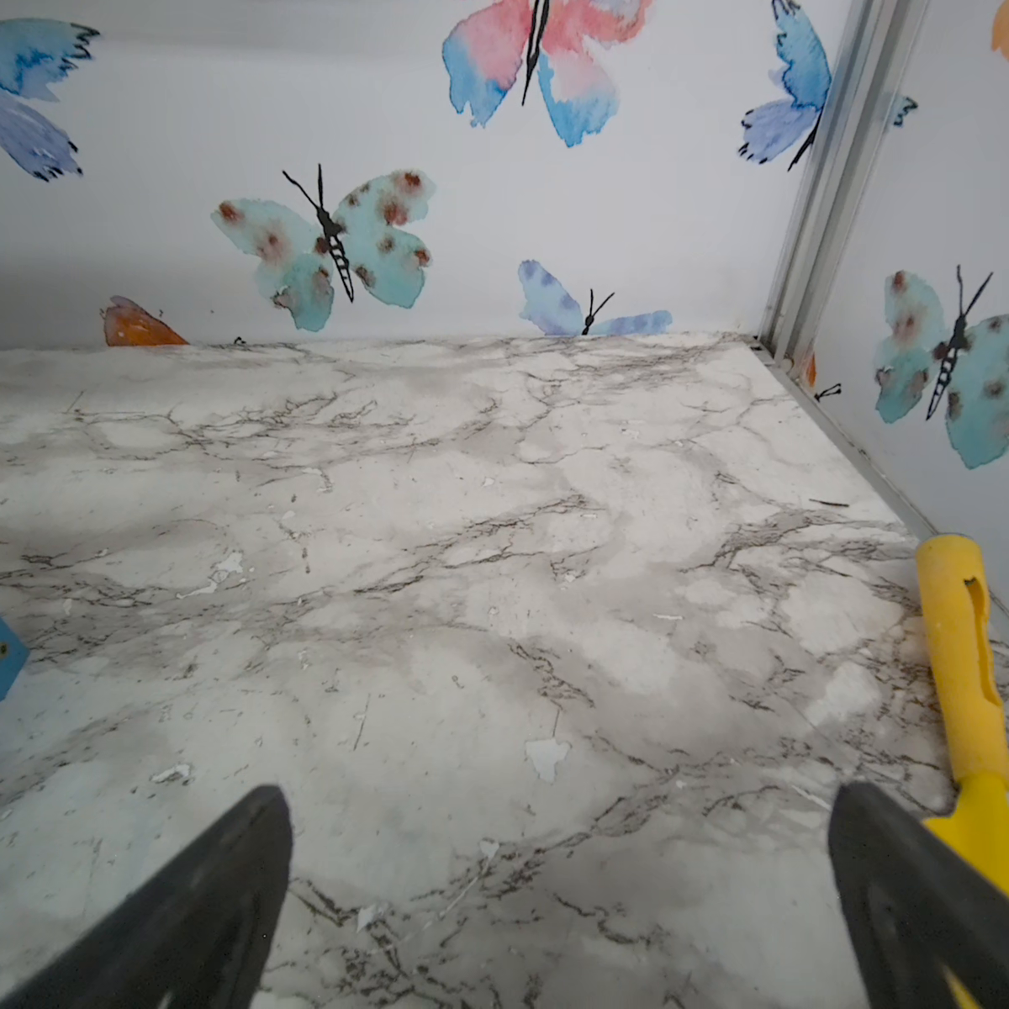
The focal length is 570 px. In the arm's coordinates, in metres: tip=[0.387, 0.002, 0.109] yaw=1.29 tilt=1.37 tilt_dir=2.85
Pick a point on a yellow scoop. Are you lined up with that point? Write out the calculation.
Yellow scoop: at (959, 662)
Spot straight below the gripper: (526, 993)
Offset right in the image ≈ 0.162 m
Offset up in the image ≈ 0.094 m
Image right, in the arm's axes = (cos(yaw), sin(yaw)) = (cos(1.29), sin(1.29)) = (0.277, 0.961)
Image up, in the arm's axes = (-sin(yaw), cos(yaw)) = (-0.961, 0.277)
Move = offset right · image right + offset up · image up = 0.162 · (0.277, 0.961) + 0.094 · (-0.961, 0.277) = (-0.045, 0.182) m
New position = tip + move = (0.387, 0.002) + (-0.045, 0.182) = (0.342, 0.184) m
Length of the move = √((-0.045)² + 0.182²) = 0.187 m
Lined up (within 0.02 m)? 0.187 ≥ 0.02, so no
